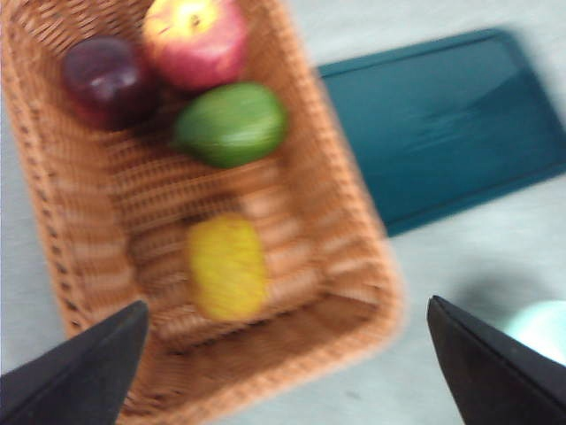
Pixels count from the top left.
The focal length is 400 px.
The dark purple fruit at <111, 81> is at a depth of ten inches.
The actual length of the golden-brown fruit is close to three inches.
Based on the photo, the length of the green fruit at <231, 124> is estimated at three inches.
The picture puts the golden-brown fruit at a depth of ten inches.
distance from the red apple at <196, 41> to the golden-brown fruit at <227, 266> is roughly six inches
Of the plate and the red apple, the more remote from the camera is the plate.
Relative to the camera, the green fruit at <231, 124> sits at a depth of eleven inches.
